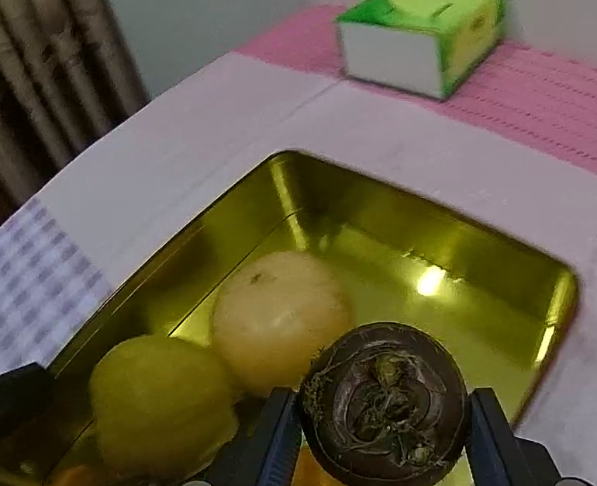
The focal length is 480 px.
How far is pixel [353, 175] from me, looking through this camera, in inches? 9.1 inches
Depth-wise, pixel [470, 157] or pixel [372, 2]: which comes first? pixel [470, 157]
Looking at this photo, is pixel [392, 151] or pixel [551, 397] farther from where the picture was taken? pixel [392, 151]
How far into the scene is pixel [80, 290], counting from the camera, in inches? 11.3 inches
